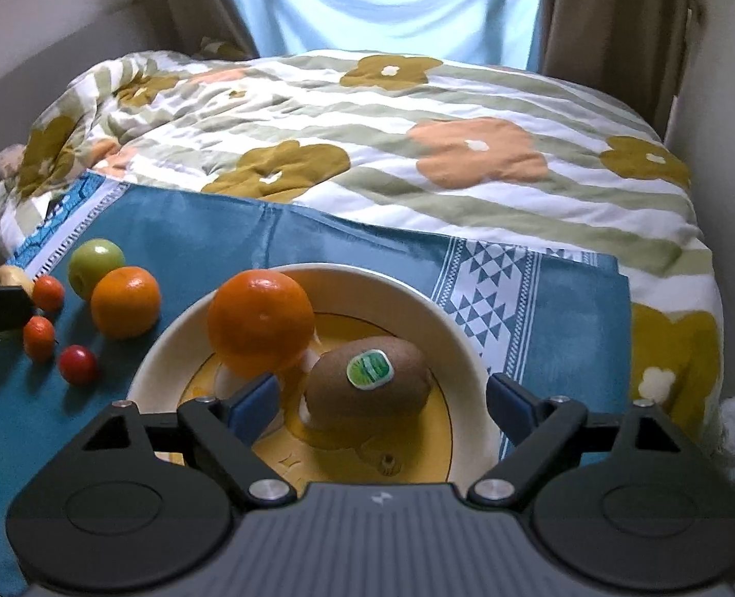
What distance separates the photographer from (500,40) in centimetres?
111.8

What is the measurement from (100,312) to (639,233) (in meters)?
0.696

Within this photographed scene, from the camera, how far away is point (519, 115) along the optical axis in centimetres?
76.2

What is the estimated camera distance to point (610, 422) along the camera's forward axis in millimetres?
78

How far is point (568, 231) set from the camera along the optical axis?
21.11 inches

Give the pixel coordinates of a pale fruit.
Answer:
[9,276]

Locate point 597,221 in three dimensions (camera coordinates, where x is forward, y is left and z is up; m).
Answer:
(0.539, -0.375, 0.125)

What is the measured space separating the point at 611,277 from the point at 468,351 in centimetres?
14.5

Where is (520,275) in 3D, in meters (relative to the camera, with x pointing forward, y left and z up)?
(0.256, -0.107, 0.016)

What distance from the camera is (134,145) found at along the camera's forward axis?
0.900 m

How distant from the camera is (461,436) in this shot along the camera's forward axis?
18.1 centimetres

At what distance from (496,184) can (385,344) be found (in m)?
0.540

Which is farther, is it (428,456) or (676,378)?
(676,378)

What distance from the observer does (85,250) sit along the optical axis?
0.832 ft

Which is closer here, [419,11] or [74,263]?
[74,263]

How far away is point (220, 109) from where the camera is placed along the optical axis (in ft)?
3.016

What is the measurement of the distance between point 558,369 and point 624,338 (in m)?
0.057

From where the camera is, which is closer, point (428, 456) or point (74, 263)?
point (428, 456)
